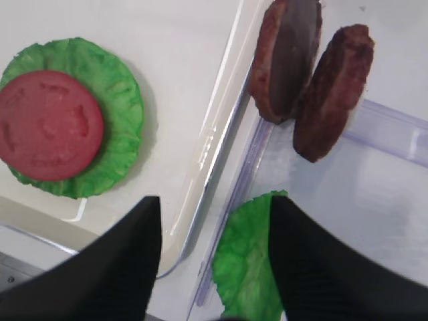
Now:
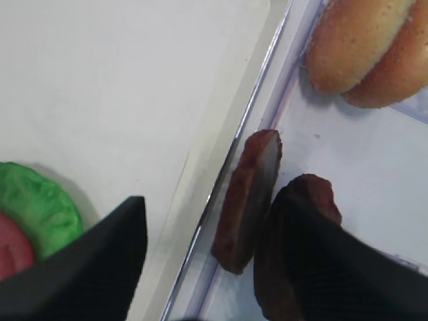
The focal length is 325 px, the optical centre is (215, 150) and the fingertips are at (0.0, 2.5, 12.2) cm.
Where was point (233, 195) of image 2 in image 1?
[266, 28]
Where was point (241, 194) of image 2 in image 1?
[273, 26]
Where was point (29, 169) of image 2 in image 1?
[93, 44]
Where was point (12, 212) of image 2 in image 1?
[82, 81]
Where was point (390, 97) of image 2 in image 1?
out of view
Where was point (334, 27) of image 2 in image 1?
out of view
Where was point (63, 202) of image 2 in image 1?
[122, 72]
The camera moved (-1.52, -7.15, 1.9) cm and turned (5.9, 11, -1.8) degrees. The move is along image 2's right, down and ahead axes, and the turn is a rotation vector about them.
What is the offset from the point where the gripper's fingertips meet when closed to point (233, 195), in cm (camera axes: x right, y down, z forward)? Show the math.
In image 1: (266, 28)
Lens distortion: small
Corrected for the turn = (266, 28) rotated by (-5.9, -11, 1.8) degrees = (206, 67)
Shift in y = 67 - 195 = -128 px
Pixels from centre = 67 - 150 = -83 px
Depth = (focal length * move down - pixels from centre * move ahead) / shift = (325 * (-7.15) - (-83) * 1.9) / (-128) = (-2323.75 - (-157.7)) / (-128) = -2166.05 / (-128) = 16.9 cm
Right of the camera = (x - centre x) * depth / focal length = (233 - 215) * 16.9 / 325 = 0.9 cm
Down from the camera = (y - centre y) * depth / focal length = (195 - 150) * 16.9 / 325 = 2.3 cm
Offset = (right, down, depth) - fingertips = (0.9, 2.3, 16.9) - (0.0, 2.5, 12.2) = (0.9, -0.2, 4.7) cm
Between the fingers? no
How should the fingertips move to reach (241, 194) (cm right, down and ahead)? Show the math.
In image 1: (273, 26)
Lens distortion: small
Corrected for the turn = (273, 26) rotated by (-5.9, -11, 1.8) degrees = (212, 66)
Shift in y = 66 - 194 = -128 px
Pixels from centre = 66 - 150 = -84 px
Depth = (focal length * move down - pixels from centre * move ahead) / shift = (325 * (-7.15) - (-84) * 1.9) / (-128) = (-2323.75 - (-159.6)) / (-128) = -2164.15 / (-128) = 16.9 cm
Right of the camera = (x - centre x) * depth / focal length = (241 - 215) * 16.9 / 325 = 1.4 cm
Down from the camera = (y - centre y) * depth / focal length = (194 - 150) * 16.9 / 325 = 2.3 cm
Offset = (right, down, depth) - fingertips = (1.4, 2.3, 16.9) - (0.0, 2.5, 12.2) = (1.4, -0.2, 4.7) cm
Between the fingers? no
